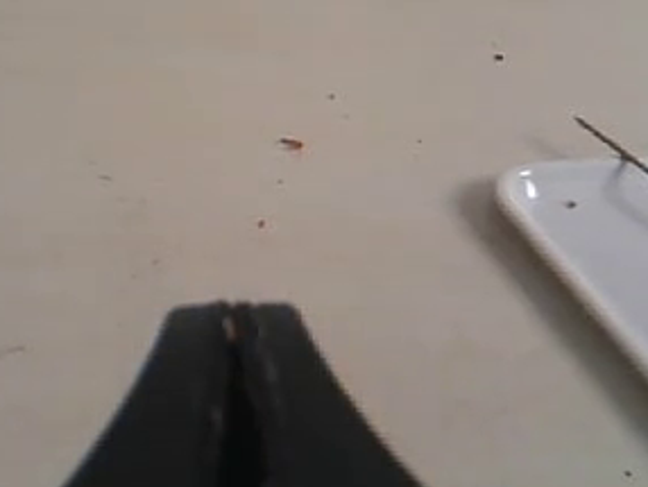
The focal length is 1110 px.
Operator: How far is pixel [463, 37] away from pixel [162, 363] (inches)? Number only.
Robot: 22.6
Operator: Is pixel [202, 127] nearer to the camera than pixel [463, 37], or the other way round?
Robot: pixel [202, 127]
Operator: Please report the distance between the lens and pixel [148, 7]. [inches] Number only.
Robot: 24.1
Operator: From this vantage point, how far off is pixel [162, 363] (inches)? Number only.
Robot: 4.0
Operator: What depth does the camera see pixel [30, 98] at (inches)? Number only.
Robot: 20.3
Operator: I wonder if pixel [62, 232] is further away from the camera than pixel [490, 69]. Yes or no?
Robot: no
